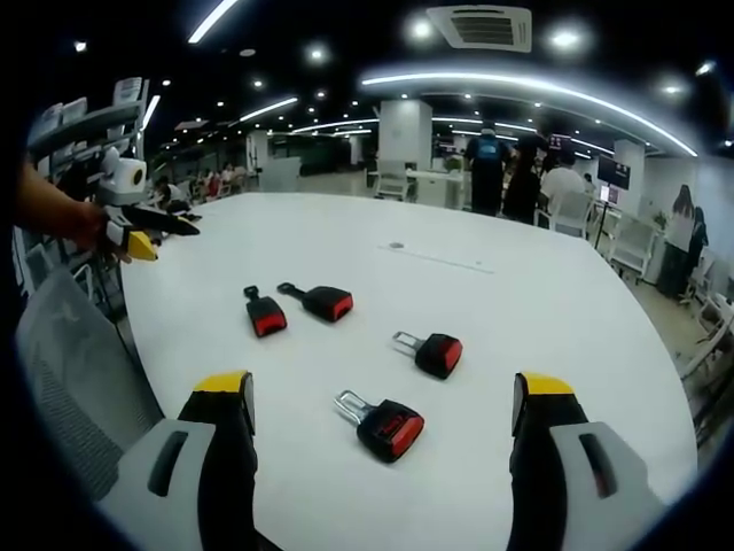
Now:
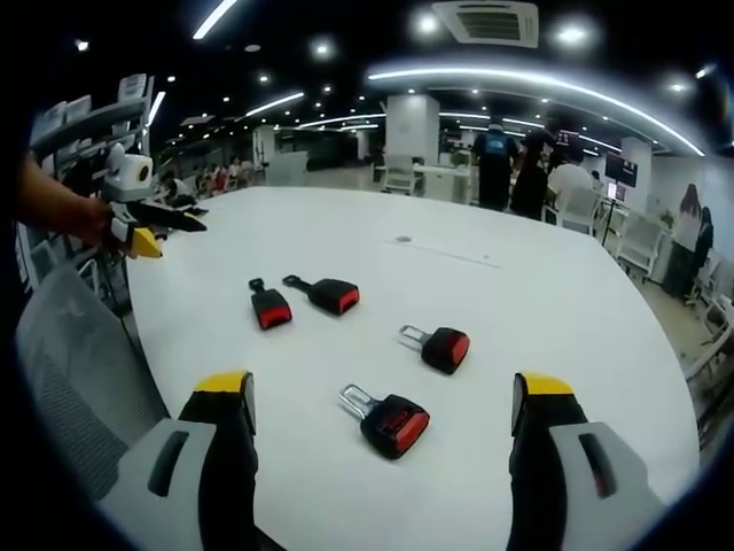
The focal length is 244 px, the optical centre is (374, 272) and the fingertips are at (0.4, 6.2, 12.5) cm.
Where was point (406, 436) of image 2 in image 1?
[401, 441]
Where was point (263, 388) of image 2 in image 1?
[260, 392]
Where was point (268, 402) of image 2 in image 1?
[266, 406]
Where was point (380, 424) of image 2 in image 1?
[376, 429]
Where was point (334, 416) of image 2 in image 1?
[330, 421]
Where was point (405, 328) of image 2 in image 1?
[398, 335]
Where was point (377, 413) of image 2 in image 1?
[373, 418]
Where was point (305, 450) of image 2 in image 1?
[303, 454]
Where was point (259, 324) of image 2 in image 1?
[255, 331]
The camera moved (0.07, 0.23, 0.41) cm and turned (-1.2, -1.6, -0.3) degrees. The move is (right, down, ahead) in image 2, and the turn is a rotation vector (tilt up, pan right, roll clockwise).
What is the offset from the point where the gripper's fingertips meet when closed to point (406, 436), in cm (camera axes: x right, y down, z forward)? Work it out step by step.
Same point in image 1: (401, 441)
Lens distortion: too large to triangulate
Depth by eye ≈ 16.3 cm
Right of the camera ≈ 2.6 cm
Down from the camera ≈ 13.3 cm
Offset = (right, down, depth) - fingertips = (2.6, 13.3, 16.3) - (0.4, 6.2, 12.5) = (2.2, 7.1, 3.8) cm
Between the fingers? no
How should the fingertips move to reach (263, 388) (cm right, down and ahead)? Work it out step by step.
Same point in image 1: (260, 392)
Lens distortion: too large to triangulate
Depth by eye ≈ 22.1 cm
Right of the camera ≈ -12.0 cm
Down from the camera ≈ 12.5 cm
Offset = (right, down, depth) - fingertips = (-12.0, 12.5, 22.1) - (0.4, 6.2, 12.5) = (-12.4, 6.3, 9.6) cm
Between the fingers? no
